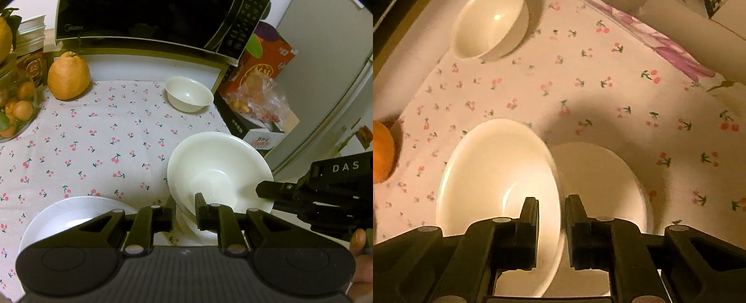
### is the large white bowl located at (494, 173) nearer to camera compared to the small white bowl located at (490, 19)
yes

### Depth comparison between the white plate located at (604, 182) and the surface at (661, 165): which is farther? Answer in a sentence.
The surface at (661, 165) is farther.

### What is the distance between the camera and the surface at (458, 121)? Tell me briefly.
39.3cm.

### Quick one: the surface at (662, 225) or the surface at (697, 266), which is farther out from the camera? Answer in a sentence.
It would be the surface at (662, 225).

### Which object has the greater depth, the surface at (608, 125) or the surface at (728, 20)? Answer in a sentence.
The more distant is the surface at (728, 20).

### Not the pixel distance, the real one: how far is the large white bowl located at (494, 173) from the white plate located at (604, 182)? Tell me briefly.
6.8cm or so.

